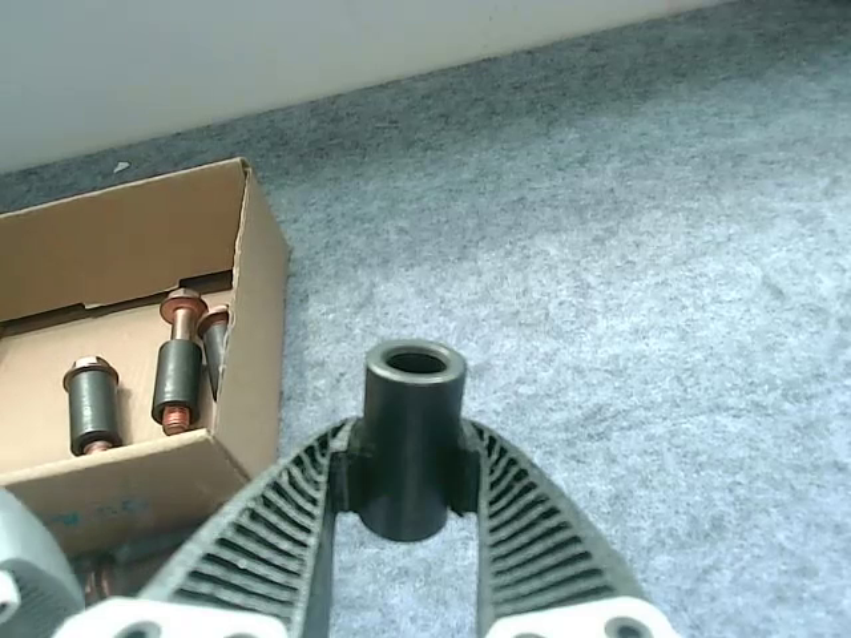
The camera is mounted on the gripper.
The black sleeve near <416, 399>: how wide?
21 millimeters
How much distance separates the camera from the black sleeve near <416, 399>?
[A] 103 millimeters
[B] 29 millimeters
[C] 194 millimeters
[D] 55 millimeters
A
longest dimension the black sleeve near <416, 399>
[A] 81 millimeters
[B] 38 millimeters
B
